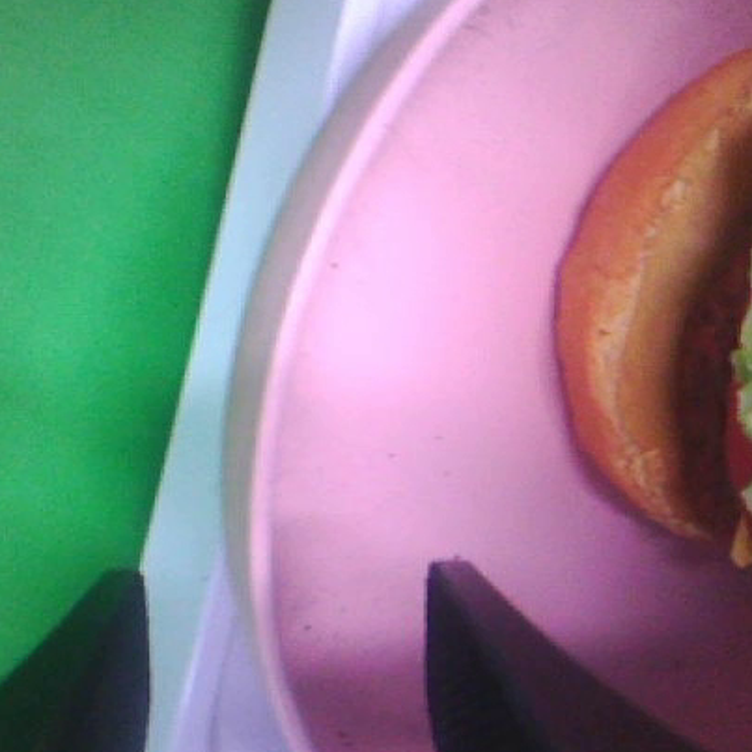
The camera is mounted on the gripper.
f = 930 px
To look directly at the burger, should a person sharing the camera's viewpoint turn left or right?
right
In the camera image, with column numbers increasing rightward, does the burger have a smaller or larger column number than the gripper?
larger
